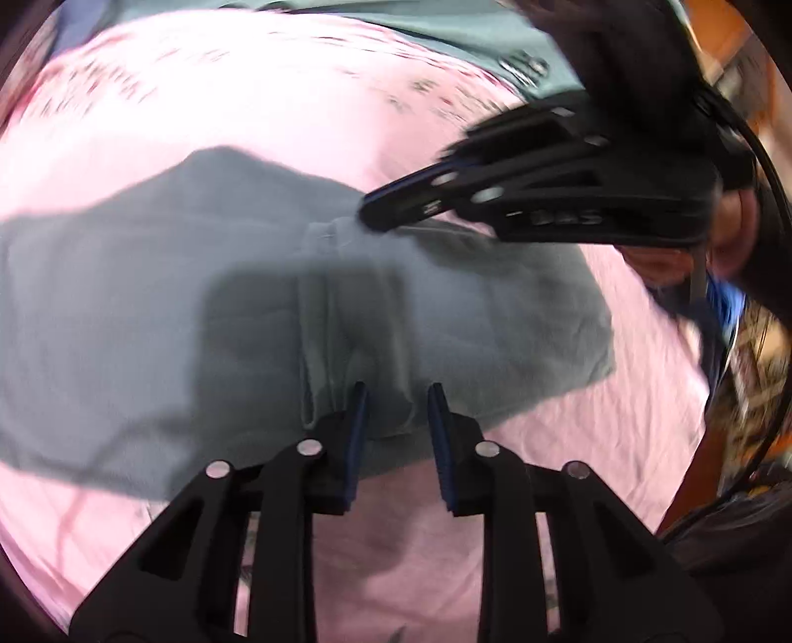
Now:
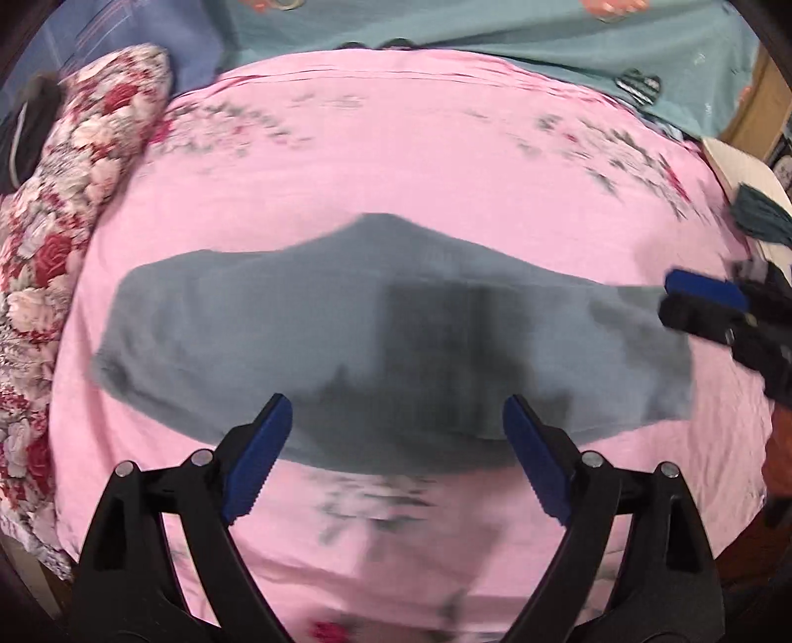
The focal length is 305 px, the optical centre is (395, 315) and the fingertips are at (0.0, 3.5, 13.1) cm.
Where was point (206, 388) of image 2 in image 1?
[14, 397]
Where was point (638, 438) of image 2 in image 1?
[556, 412]
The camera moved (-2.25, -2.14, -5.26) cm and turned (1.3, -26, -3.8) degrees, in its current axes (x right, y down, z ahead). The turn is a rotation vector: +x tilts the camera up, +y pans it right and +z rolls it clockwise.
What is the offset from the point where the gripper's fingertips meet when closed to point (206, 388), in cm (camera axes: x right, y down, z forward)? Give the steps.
Match in image 1: (14, 397)
Lens distortion: too large to triangulate
Estimated depth ~ 17.8 cm
Right of the camera ~ -13.2 cm
Down from the camera ~ 5.1 cm
From the fingertips = (right, down, depth) - fingertips = (-13.2, 5.1, 17.8) - (0.0, 3.5, 13.1) = (-13.2, 1.6, 4.7) cm
Between the fingers? no
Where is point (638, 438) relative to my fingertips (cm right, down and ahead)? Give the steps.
Match in image 1: (556, 412)
Lens distortion: too large to triangulate
Estimated depth ~ 16.9 cm
Right of the camera ~ 19.3 cm
Down from the camera ~ 9.8 cm
From the fingertips = (right, down, depth) - fingertips = (19.3, 9.8, 16.9) - (0.0, 3.5, 13.1) = (19.3, 6.3, 3.8) cm
Between the fingers? no
